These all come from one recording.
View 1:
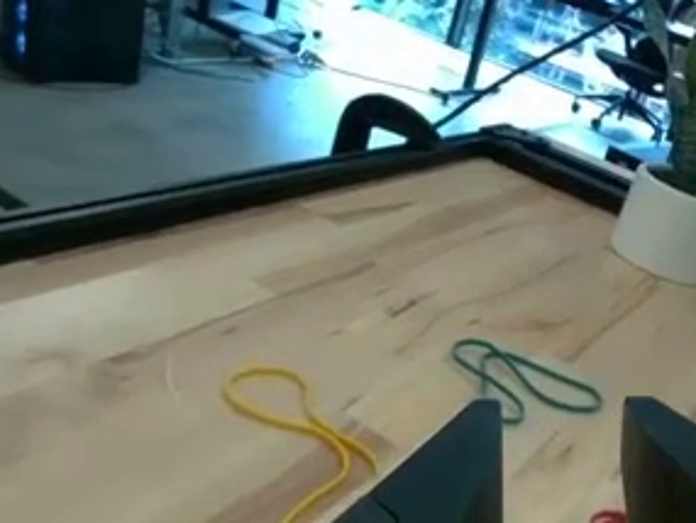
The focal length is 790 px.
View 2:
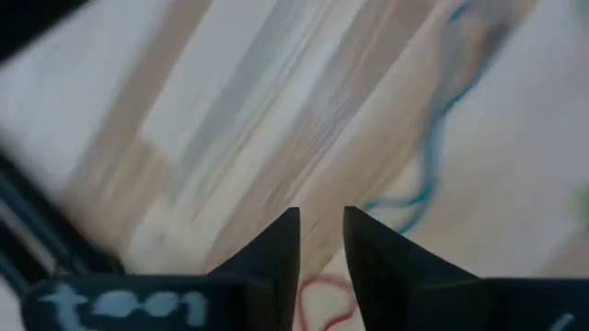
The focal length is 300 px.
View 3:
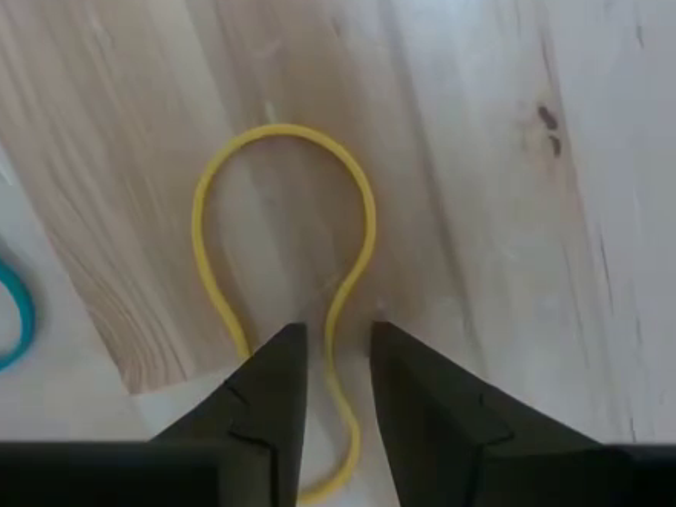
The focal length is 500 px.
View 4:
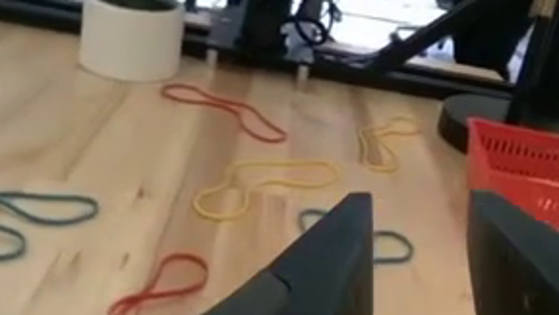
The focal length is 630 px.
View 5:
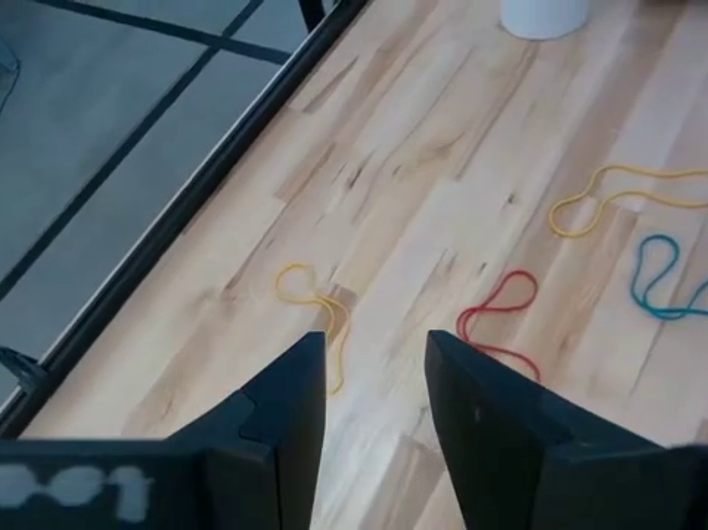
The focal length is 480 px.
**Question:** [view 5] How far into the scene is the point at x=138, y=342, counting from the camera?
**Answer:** 466 mm

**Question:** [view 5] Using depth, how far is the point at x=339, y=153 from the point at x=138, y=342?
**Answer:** 288 mm

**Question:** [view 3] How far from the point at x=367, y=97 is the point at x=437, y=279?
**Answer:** 41 mm

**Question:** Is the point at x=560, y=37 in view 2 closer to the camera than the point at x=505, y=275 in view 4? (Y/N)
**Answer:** N

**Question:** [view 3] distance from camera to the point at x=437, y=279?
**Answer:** 110 mm

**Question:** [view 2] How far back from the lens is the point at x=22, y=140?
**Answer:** 269 mm

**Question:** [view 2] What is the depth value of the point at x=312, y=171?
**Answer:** 195 mm

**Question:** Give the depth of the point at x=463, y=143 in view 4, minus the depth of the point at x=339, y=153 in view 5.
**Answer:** 102 mm

